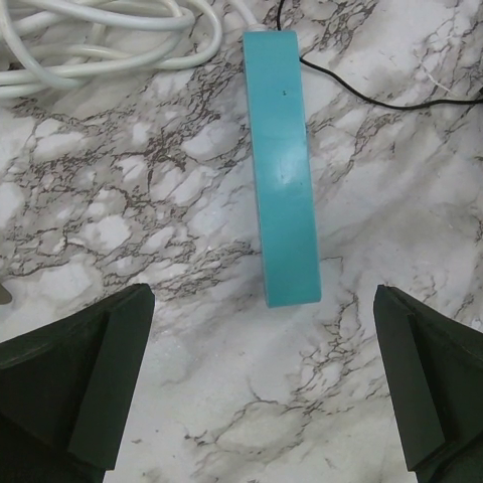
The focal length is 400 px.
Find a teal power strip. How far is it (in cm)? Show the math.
Position in the image: (273, 69)
Edges: (269, 31), (294, 304)
Apparent size = sqrt((294 - 269)^2 + (304 - 31)^2) = 274 px
Actual size: about 15.3 cm
Distance from the camera = focal length * actual size / apparent size = 400 * 15.3 / 274 = 22.3 cm
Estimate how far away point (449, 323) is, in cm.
10.4
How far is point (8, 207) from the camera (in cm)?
25.8
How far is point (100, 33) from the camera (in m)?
0.253
